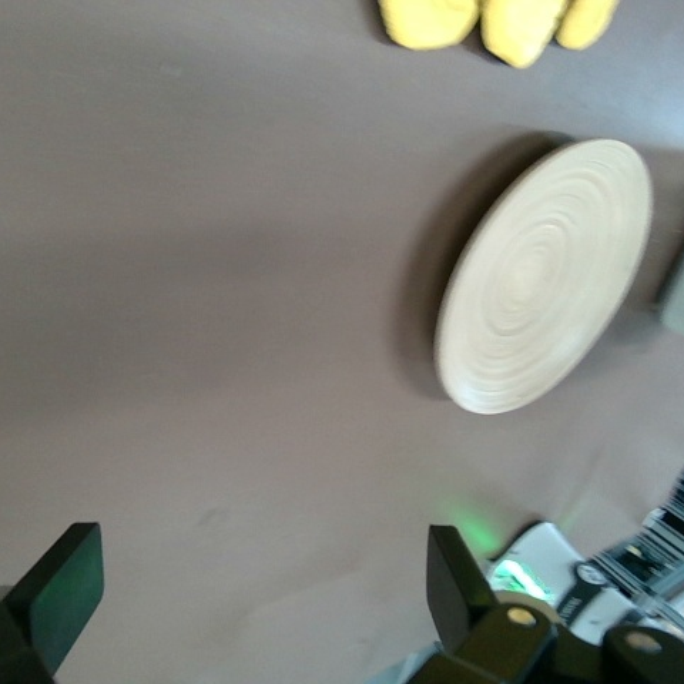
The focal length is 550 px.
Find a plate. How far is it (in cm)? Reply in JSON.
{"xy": [543, 277], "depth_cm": 59.6}
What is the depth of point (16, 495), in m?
0.39
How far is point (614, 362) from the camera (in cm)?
84.0
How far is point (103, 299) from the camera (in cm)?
36.0
